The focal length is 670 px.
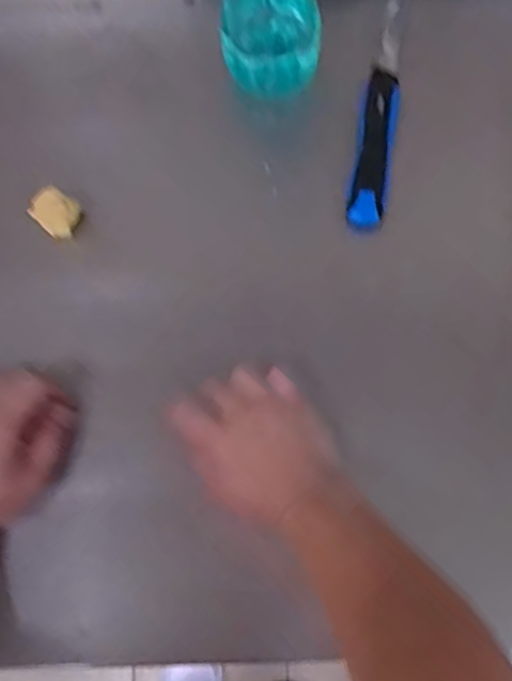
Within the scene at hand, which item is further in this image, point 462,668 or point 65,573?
point 65,573

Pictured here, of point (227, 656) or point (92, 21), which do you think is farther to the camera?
point (92, 21)

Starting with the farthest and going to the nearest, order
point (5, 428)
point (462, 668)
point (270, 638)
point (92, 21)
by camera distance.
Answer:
point (92, 21) > point (5, 428) > point (270, 638) > point (462, 668)

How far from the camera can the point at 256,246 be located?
2.105 ft

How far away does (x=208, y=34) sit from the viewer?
755 millimetres

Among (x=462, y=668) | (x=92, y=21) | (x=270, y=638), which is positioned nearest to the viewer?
(x=462, y=668)

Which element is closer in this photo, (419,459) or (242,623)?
(242,623)

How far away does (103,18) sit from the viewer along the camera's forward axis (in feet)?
2.305

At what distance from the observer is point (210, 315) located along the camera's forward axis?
0.644 m

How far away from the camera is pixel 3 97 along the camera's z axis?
722 mm

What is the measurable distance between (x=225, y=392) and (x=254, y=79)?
1.034 feet

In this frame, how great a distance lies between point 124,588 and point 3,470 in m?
0.128

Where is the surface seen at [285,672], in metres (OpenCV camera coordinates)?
(0.056, 0.637, 1.204)

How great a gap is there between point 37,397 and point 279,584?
0.777 feet

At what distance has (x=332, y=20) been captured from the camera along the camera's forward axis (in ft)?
2.135

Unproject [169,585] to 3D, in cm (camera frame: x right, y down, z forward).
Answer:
(-6.6, 18.7, 49.2)

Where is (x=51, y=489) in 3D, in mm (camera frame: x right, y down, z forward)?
(-164, 122, 539)

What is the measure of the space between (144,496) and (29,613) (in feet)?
0.405

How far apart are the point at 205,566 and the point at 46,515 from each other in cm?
14.3

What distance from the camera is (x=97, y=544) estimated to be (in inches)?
20.20

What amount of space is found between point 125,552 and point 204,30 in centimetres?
54.4

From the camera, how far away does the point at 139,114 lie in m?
0.777

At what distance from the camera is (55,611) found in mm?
498
